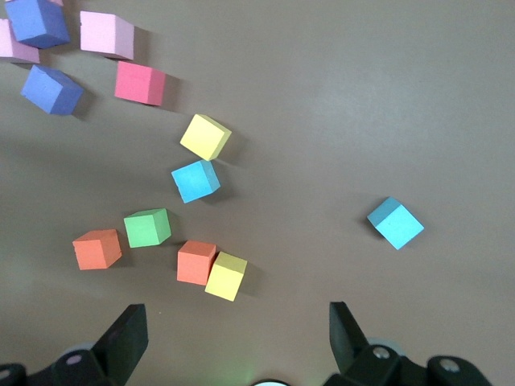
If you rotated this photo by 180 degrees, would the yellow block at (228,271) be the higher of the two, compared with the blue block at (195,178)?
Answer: yes
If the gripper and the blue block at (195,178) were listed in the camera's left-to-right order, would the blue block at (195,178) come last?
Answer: no
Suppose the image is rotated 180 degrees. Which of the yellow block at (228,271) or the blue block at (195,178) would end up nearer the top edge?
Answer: the yellow block
